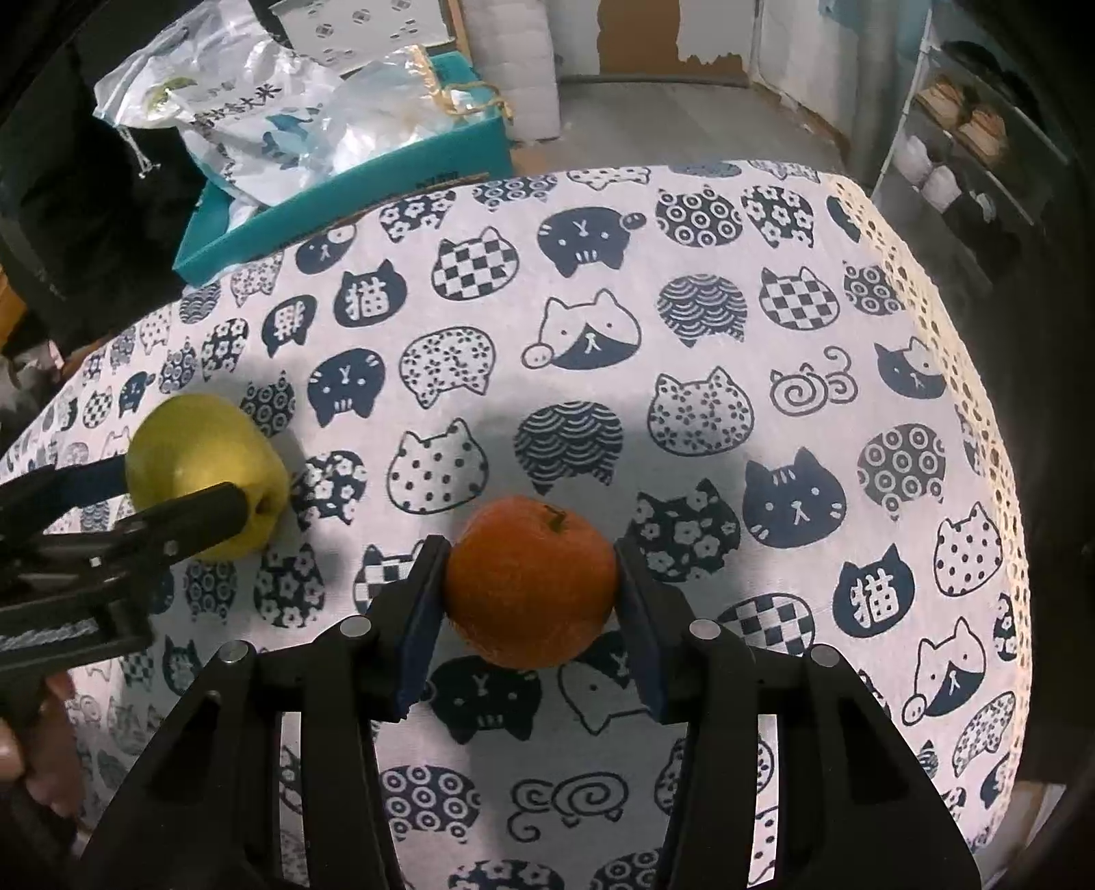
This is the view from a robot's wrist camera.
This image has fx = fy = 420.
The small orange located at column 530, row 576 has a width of 41 mm.
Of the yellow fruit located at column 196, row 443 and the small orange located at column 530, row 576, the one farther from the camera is the yellow fruit.
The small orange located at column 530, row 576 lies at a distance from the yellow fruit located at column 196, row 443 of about 130 mm.
